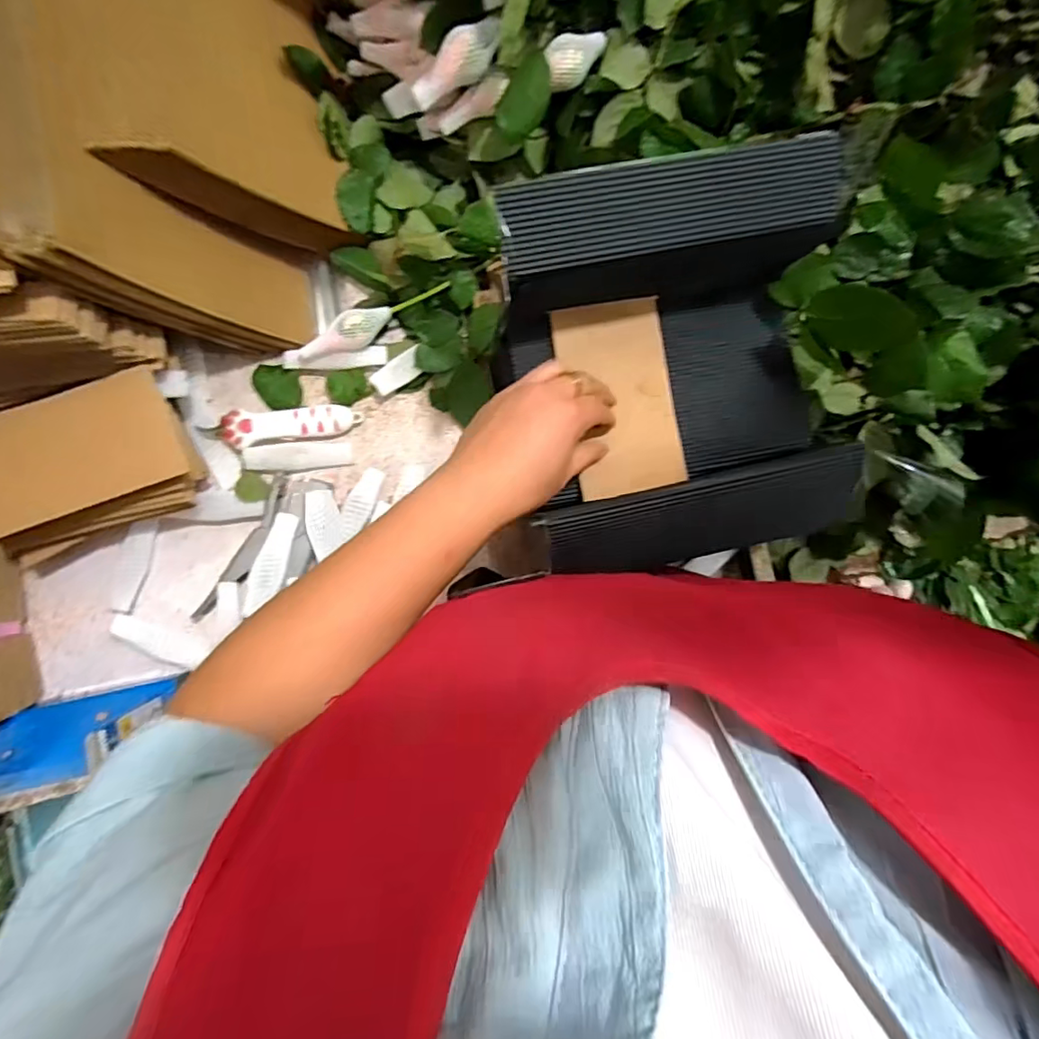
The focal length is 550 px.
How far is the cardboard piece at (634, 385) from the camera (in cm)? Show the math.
Opposite edges: (600, 304), (635, 493)
Physical span across the view ≈ 13.9 cm
Apparent span = √((635 - 600)² + (493 - 304)²) = 192 px
Distance from the camera = focal length · physical span / apparent span = 550 · 13.9 / 192 = 39.8 cm
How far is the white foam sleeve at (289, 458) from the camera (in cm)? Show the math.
Opposite edges: (240, 461), (353, 455)
Physical span across the view ≈ 9.8 cm
Apparent span = √((353 - 240)² + (461 - 455)²) = 113 px
Distance from the camera = focal length · physical span / apparent span = 550 · 9.8 / 113 = 47.7 cm
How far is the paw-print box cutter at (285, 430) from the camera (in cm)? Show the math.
Opposite edges: (212, 428), (359, 419)
Physical span across the view ≈ 13.2 cm
Apparent span = √((359 - 212)² + (428 - 419)²) = 147 px
Distance from the camera = focal length · physical span / apparent span = 550 · 13.2 / 147 = 49.4 cm
